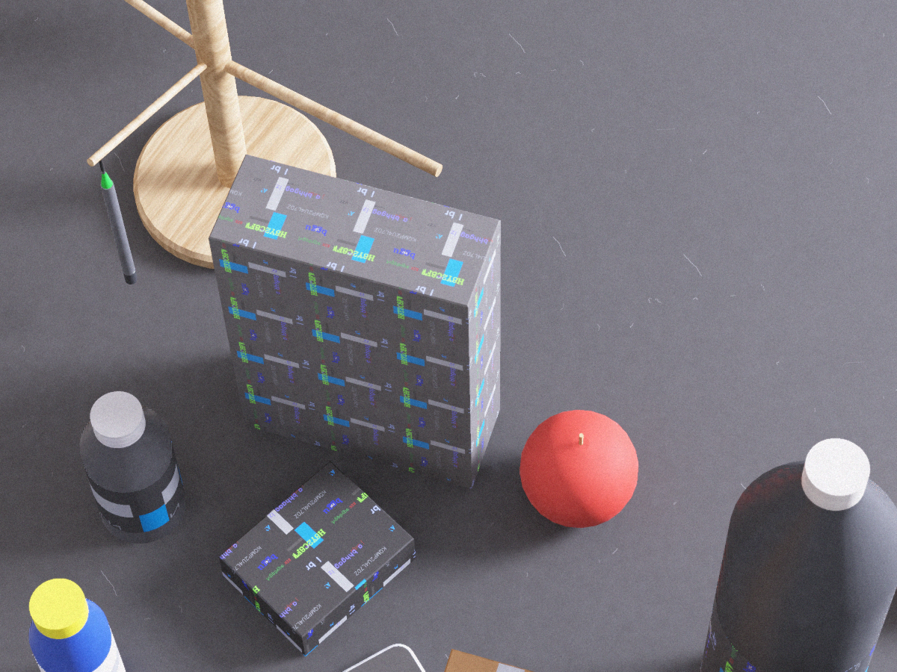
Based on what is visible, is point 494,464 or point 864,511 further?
point 494,464

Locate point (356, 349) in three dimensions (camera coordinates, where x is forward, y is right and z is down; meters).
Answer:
(1.328, -0.052, 0.007)

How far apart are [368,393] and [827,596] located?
13.59 inches

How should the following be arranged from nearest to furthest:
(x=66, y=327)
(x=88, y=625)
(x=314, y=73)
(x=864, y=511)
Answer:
1. (x=864, y=511)
2. (x=88, y=625)
3. (x=66, y=327)
4. (x=314, y=73)

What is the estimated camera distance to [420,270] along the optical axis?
1259mm

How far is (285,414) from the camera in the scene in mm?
1429

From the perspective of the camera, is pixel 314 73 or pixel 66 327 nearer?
pixel 66 327

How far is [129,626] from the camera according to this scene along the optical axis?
4.571 ft

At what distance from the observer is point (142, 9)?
1.427 m

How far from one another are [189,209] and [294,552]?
26.6 cm

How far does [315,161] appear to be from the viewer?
1.544 metres

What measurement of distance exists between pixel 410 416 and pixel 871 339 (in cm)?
31.3

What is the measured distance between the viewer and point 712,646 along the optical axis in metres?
1.255

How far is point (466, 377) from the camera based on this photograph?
131.5 cm

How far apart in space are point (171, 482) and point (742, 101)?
479 millimetres

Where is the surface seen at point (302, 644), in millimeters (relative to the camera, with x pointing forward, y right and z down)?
(1367, -85, 181)

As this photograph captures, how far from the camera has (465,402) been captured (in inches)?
52.77

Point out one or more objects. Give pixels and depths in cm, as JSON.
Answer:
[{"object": "bottle", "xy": [806, 568], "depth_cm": 112.2}]
